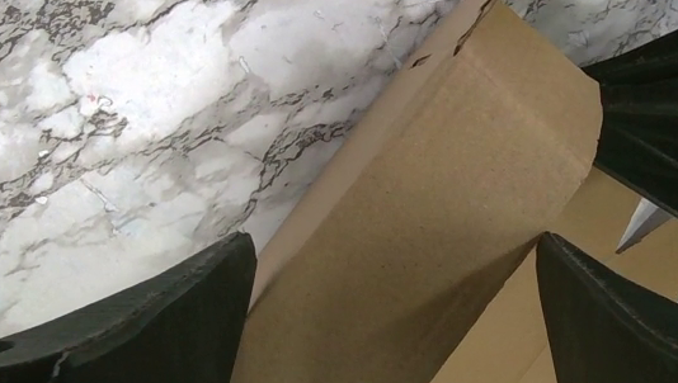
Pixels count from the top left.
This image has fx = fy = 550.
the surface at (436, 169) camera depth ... 13.7 cm
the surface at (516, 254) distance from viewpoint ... 13.9 cm
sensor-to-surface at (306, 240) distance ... 14.2 cm
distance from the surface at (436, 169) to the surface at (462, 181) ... 0.8 cm
